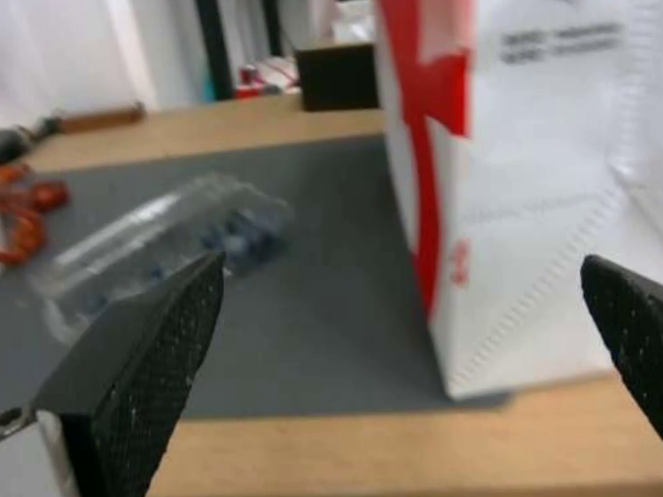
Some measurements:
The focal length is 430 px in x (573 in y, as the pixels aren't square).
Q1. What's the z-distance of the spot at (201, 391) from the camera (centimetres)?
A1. The spot at (201, 391) is at a depth of 31 cm.

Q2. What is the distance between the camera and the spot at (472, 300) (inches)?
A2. The camera is separated from the spot at (472, 300) by 9 in.

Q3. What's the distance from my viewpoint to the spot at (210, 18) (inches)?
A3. In camera coordinates, the spot at (210, 18) has a depth of 38 in.

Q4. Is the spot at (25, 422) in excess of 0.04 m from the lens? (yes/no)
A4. yes

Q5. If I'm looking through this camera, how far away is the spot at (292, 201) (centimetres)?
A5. The distance between the lens and the spot at (292, 201) is 50 cm.

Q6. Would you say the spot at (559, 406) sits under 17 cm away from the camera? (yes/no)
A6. no

